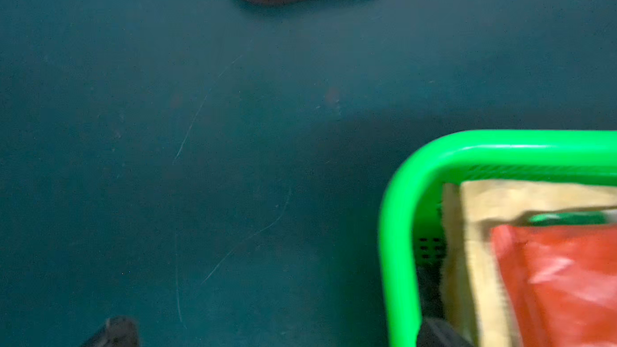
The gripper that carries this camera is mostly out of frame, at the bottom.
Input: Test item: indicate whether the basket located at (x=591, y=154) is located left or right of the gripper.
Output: right
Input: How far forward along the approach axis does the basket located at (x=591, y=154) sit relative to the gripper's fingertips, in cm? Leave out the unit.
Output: 10.4
